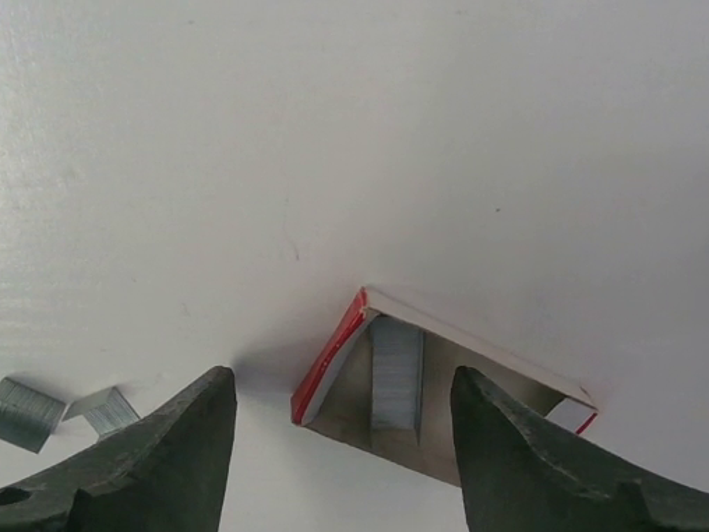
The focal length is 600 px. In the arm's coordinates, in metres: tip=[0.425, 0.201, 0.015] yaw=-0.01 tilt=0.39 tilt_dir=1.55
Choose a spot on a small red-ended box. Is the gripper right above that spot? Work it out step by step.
Small red-ended box: at (334, 394)
Spot straight below the gripper: (342, 375)
Error right in the picture ≈ -0.002 m
Error up in the picture ≈ -0.007 m
Picture right, in the arm's axes = (cos(yaw), sin(yaw)) = (cos(-0.01), sin(-0.01)) = (1.000, -0.010)
Picture up, in the arm's axes = (-sin(yaw), cos(yaw)) = (0.010, 1.000)
Move = error right · picture right + error up · picture up = -0.002 · (1.000, -0.010) + (-0.007) · (0.010, 1.000) = (-0.002, -0.007) m
New position = tip + move = (0.425, 0.201) + (-0.002, -0.007) = (0.423, 0.194) m
Distance to move = √((-0.002)² + (-0.007)²) = 0.007 m
Lined up (within 0.02 m)? 0.007 < 0.02, so yes
